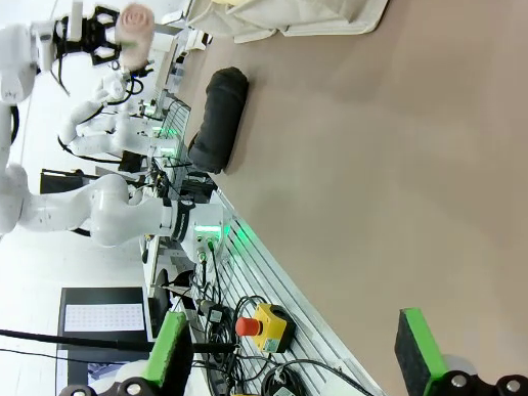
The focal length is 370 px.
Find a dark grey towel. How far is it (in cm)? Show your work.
Pixel: (219, 115)
Edge pixels: (203, 171), (235, 67)
Size in pixels = √((235 − 203)² + (171 − 67)²) = 109 px
Real size ≈ 21.7 cm
Depth = focal length × real size / size in pixels = 370 × 21.7 / 109 = 73.7 cm
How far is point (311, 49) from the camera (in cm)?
50.3
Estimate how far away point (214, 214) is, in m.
1.113
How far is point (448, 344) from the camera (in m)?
0.256
